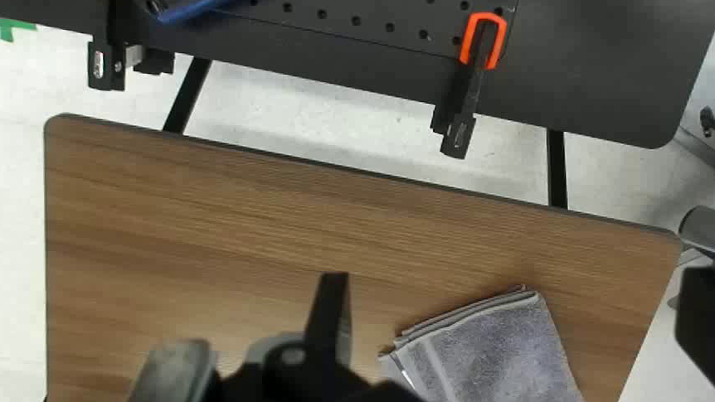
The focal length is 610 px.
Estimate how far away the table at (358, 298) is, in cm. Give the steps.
Actual size ~ 65.3 cm
Opposite edges: (46, 298), (661, 298)
Apparent size = 661 - 46 = 615 px
Depth = focal length * actual size / apparent size = 610 * 65.3 / 615 = 64.8 cm
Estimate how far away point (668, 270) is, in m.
0.631
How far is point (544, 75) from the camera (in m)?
0.542
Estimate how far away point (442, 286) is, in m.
0.639
